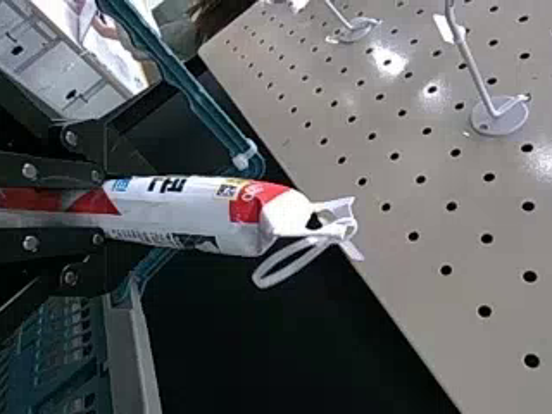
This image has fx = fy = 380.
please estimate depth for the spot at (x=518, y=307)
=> 0.175m
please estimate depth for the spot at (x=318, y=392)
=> 0.215m
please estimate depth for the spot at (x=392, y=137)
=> 0.270m
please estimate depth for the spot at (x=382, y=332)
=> 0.215m
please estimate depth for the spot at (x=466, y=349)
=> 0.178m
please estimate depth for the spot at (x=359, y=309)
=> 0.229m
